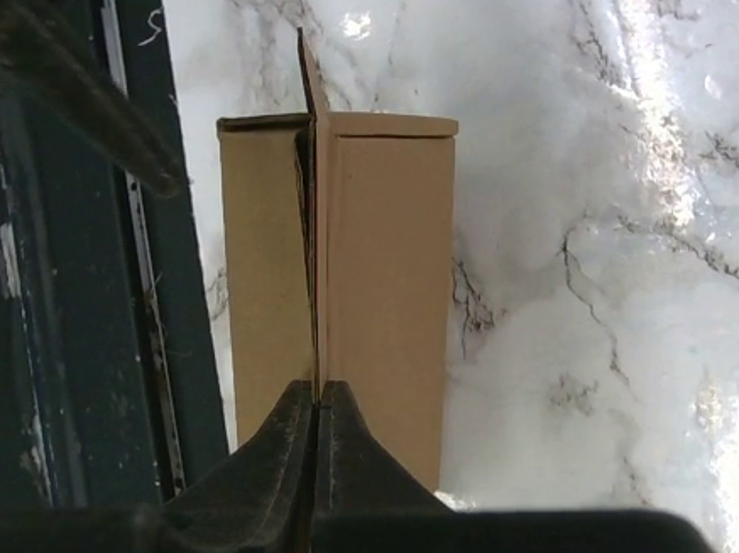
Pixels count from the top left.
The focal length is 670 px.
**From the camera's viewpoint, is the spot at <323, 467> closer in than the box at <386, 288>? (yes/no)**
Yes.

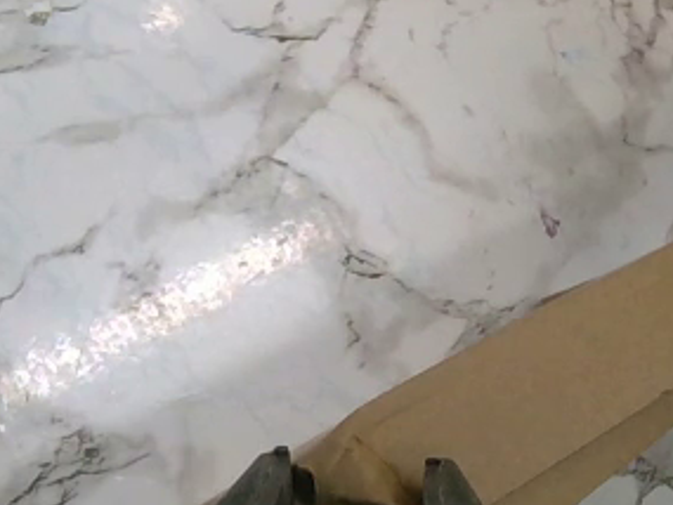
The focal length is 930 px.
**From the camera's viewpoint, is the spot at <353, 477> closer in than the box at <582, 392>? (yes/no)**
Yes.

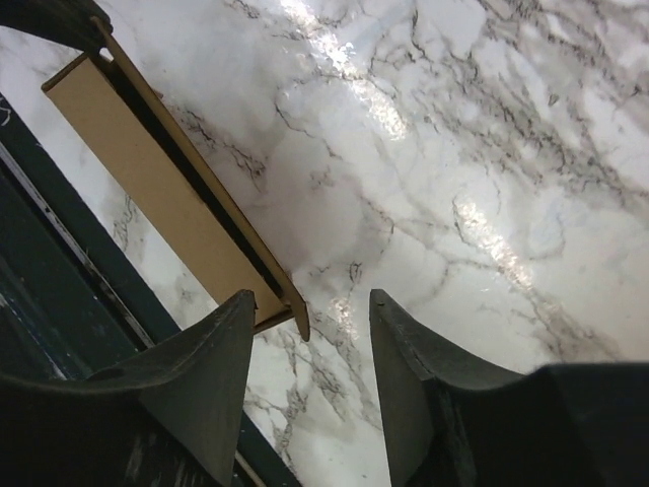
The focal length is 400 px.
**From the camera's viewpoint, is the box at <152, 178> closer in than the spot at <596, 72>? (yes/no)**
Yes.

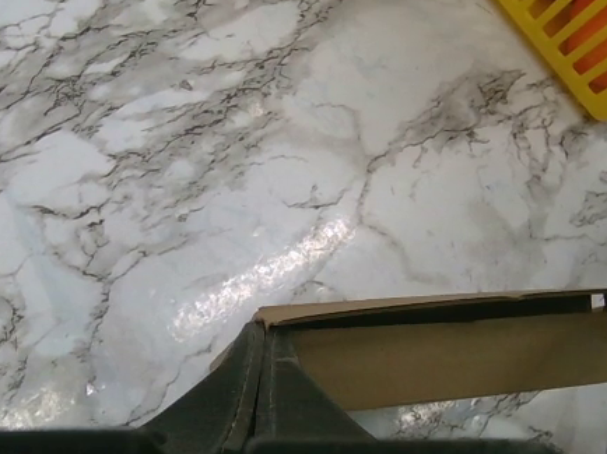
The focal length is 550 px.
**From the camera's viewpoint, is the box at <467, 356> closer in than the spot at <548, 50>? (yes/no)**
Yes.

